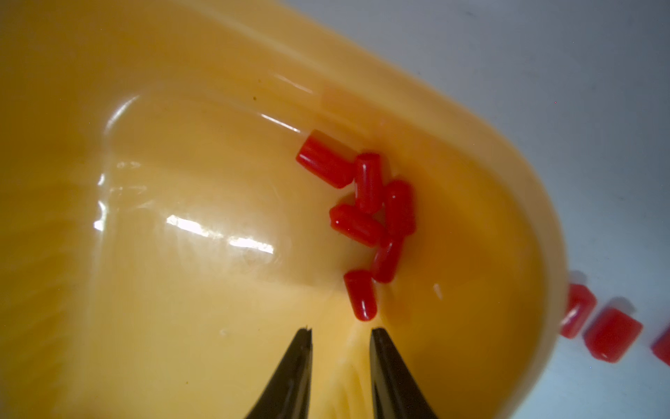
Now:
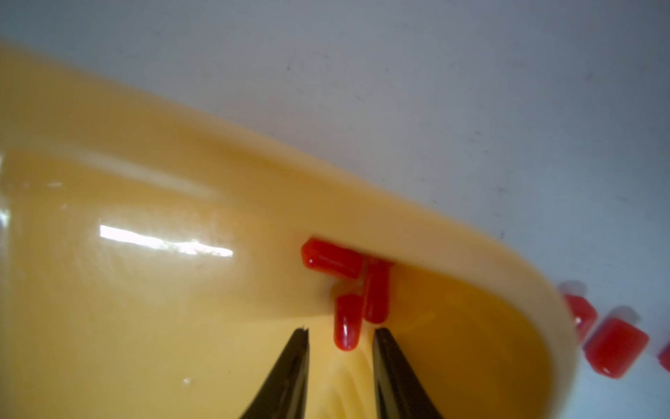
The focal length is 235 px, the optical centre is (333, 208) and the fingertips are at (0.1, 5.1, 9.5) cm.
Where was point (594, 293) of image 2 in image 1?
[594, 283]
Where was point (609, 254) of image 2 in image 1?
[608, 247]
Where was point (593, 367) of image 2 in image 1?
[592, 352]
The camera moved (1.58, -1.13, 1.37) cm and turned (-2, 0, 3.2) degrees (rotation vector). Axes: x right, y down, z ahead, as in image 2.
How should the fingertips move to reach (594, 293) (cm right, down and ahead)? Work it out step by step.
Same point in image 1: (594, 283)
Lens distortion: small
Without the rotation = (594, 283) rotated by (2, 0, -3.2) degrees = (595, 260)
Parallax in y = 260 - 293 = -33 px
Pixels from centre = 260 - 208 = 52 px
Depth = (focal length * move down - pixels from centre * move ahead) / parallax = (235 * (-1.13) - 52 * 1.37) / (-33) = (-265.55 - 71.24) / (-33) = -336.79 / (-33) = 10.2 cm
Right of the camera ≈ 11.4 cm
Down from the camera ≈ 3.5 cm
From the fingertips = (right, down, depth) - fingertips = (11.4, 3.5, 10.2) - (0.1, 5.1, 9.5) = (11.3, -1.6, 0.7) cm
Between the fingers? no
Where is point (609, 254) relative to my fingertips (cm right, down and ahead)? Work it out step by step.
Same point in image 1: (608, 247)
Lens distortion: small
Without the rotation = (608, 247) rotated by (2, 0, -3.2) degrees = (608, 223)
Parallax in y = 223 - 254 = -31 px
Pixels from centre = 223 - 208 = 15 px
Depth = (focal length * move down - pixels from centre * move ahead) / parallax = (235 * (-1.13) - 15 * 1.37) / (-31) = (-265.55 - 20.55) / (-31) = -286.1 / (-31) = 9.2 cm
Right of the camera = (x - centre x) * depth / focal length = (609 - 333) * 9.2 / 235 = 10.8 cm
Down from the camera = (y - centre y) * depth / focal length = (254 - 208) * 9.2 / 235 = 1.8 cm
From the fingertips = (right, down, depth) - fingertips = (10.8, 1.8, 9.2) - (0.1, 5.1, 9.5) = (10.7, -3.3, -0.3) cm
Between the fingers? no
